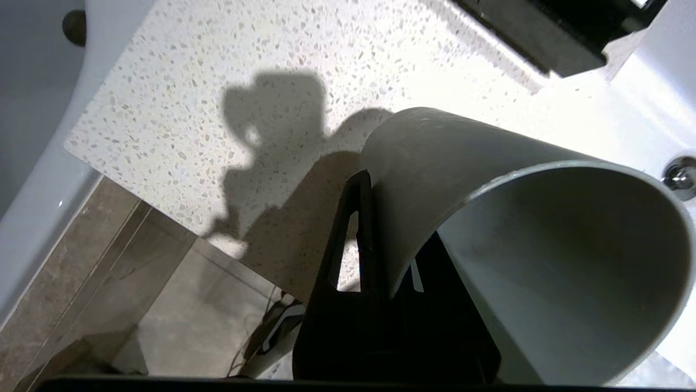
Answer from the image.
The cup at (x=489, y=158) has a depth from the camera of 9.0 centimeters.
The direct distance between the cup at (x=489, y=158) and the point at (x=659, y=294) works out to 7.0 centimeters.
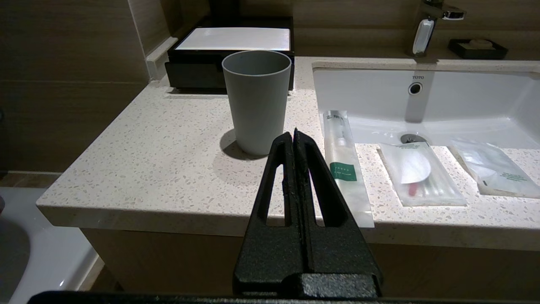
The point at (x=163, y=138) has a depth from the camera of 38.2 centimeters.
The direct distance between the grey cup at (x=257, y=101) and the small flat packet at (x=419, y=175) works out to 20.6 centimeters.
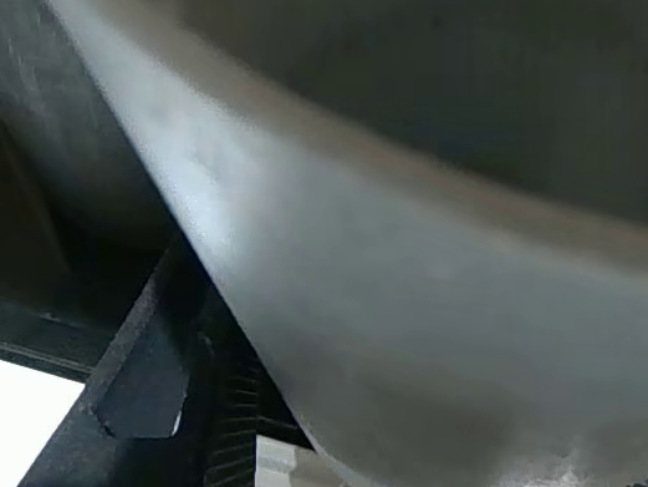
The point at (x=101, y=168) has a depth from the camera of 14.4 centimeters.
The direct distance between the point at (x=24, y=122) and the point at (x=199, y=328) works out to 5.9 centimeters.
